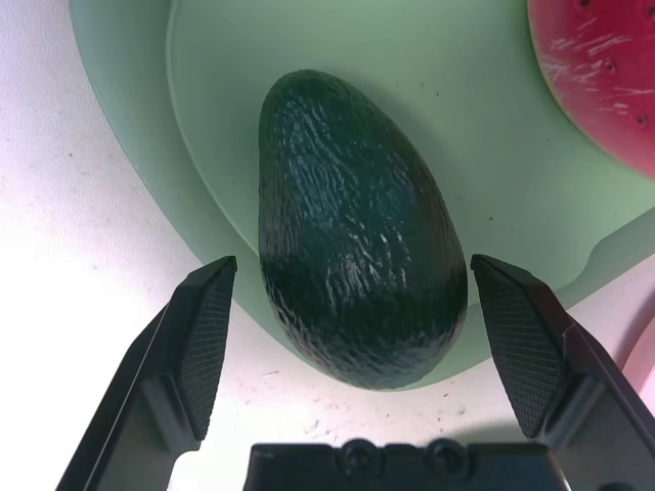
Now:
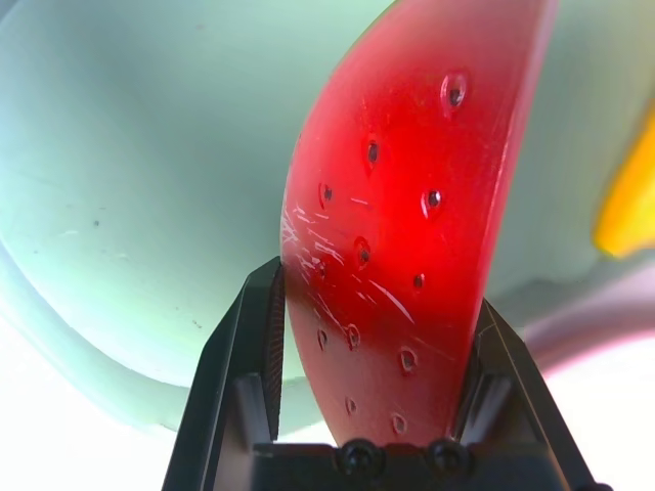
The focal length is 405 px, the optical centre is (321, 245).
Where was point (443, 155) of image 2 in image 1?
out of view
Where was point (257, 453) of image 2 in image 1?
on the gripper
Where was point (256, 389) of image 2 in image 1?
on the gripper
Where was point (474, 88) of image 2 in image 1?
out of view
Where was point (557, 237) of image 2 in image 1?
out of view
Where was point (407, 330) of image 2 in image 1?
out of view
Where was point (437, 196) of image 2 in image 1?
out of view
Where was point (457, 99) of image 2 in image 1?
out of view
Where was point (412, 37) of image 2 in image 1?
out of view
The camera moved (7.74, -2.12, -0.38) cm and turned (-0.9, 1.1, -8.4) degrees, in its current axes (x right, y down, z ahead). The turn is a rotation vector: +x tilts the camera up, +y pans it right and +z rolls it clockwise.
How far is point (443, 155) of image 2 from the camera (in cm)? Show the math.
Match in image 1: out of view, so can't triangulate
Estimated depth ≈ 7.2 cm
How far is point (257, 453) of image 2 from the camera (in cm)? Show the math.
Match in image 1: it moves with the camera, so can't triangulate
Estimated depth ≈ 6.2 cm
